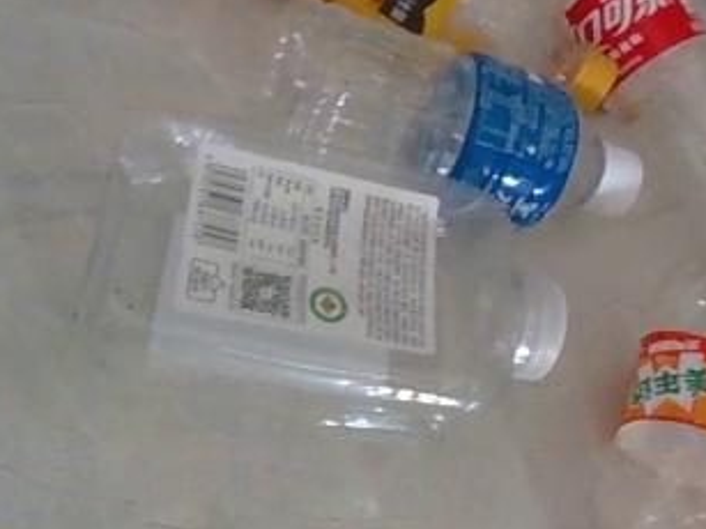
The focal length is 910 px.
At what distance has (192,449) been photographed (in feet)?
1.015

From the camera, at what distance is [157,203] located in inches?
11.33

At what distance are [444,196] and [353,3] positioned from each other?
0.107 metres

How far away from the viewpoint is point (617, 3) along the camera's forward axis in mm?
401

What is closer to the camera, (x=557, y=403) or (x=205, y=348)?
(x=205, y=348)

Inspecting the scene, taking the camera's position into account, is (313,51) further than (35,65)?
No

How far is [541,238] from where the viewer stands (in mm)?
396

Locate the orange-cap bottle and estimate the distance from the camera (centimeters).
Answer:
(674, 456), 31.7 centimeters

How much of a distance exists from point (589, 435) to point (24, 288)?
21.8 cm

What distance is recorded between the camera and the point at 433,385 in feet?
0.953

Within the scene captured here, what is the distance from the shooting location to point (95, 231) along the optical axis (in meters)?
0.329

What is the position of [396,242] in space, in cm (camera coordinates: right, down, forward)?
(1.6, -0.8, 30.8)

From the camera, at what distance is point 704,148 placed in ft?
1.308

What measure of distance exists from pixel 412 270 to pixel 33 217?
0.430 feet

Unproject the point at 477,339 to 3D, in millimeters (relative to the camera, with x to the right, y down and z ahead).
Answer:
(42, 25, 304)

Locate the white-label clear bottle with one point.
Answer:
(320, 274)

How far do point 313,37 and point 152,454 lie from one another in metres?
0.150

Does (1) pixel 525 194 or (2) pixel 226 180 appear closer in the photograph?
(2) pixel 226 180

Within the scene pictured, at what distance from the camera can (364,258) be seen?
302mm

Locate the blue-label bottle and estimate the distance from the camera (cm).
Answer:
(502,136), 33.3 cm
